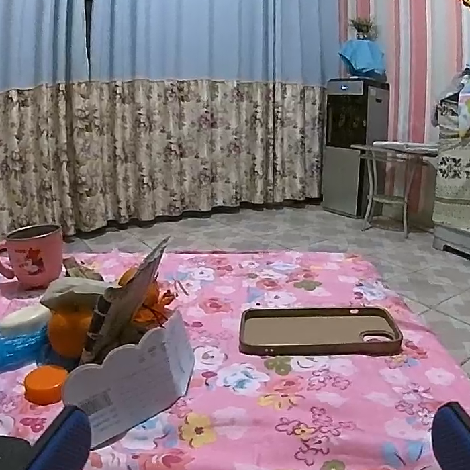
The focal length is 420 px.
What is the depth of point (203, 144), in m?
2.672
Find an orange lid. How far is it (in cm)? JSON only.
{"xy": [45, 381], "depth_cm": 28.4}
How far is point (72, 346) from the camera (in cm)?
30.8
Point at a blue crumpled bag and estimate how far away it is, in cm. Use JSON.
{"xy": [11, 344], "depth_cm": 31.7}
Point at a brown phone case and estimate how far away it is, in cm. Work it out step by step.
Pixel: (320, 329)
Opposite edges: (239, 332), (401, 330)
Apparent size = sqrt((401 - 239)^2 + (332 - 330)^2) = 162 px
Real size ≈ 15.6 cm
Depth = focal length * real size / apparent size = 420 * 15.6 / 162 = 40.4 cm
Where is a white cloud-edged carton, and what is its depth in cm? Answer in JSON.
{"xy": [135, 381], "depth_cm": 25.6}
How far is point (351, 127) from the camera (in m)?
2.801
